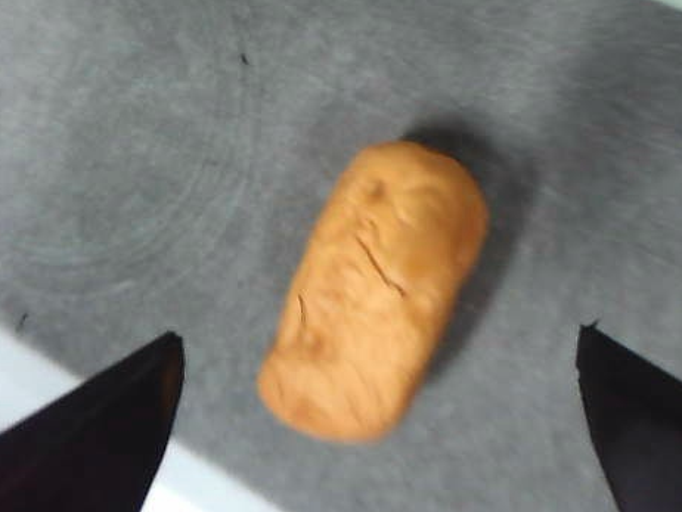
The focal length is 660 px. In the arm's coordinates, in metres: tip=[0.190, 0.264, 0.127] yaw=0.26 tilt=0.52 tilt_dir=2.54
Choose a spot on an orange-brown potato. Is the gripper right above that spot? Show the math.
Orange-brown potato: at (399, 235)
Spot straight below the gripper: (464, 303)
Offset right in the picture ≈ -0.017 m
Offset up in the picture ≈ 0.019 m
Picture right, in the arm's axes = (cos(yaw), sin(yaw)) = (cos(0.26), sin(0.26)) = (0.966, 0.257)
Picture up, in the arm's axes = (-sin(yaw), cos(yaw)) = (-0.257, 0.966)
Move = offset right · picture right + offset up · picture up = -0.017 · (0.966, 0.257) + 0.019 · (-0.257, 0.966) = (-0.021, 0.014) m
Target = tip + move = (0.190, 0.264) + (-0.021, 0.014) = (0.169, 0.278) m
Distance to move = √((-0.021)² + 0.014²) = 0.025 m
Lined up (within 0.02 m)? 0.025 ≥ 0.02, so no
